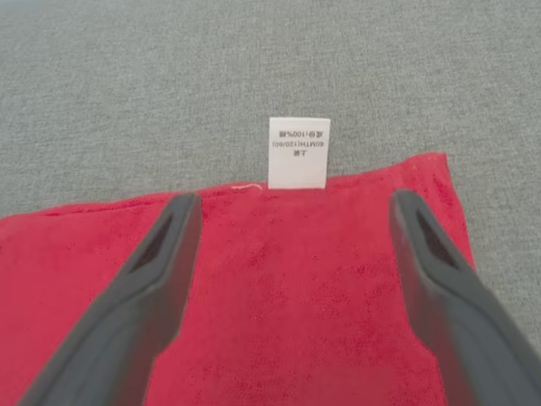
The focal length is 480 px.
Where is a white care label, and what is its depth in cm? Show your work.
Pixel: (296, 134)
Opposite edges: (298, 187), (299, 118)
Apparent span = √((299 - 298)² + (187 - 118)²) = 69 px
True span ≈ 3.0 cm
Depth = focal length · true span / apparent span = 480 · 3.0 / 69 = 20.9 cm
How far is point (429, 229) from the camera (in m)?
0.096
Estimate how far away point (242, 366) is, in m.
0.179
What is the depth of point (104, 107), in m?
0.256
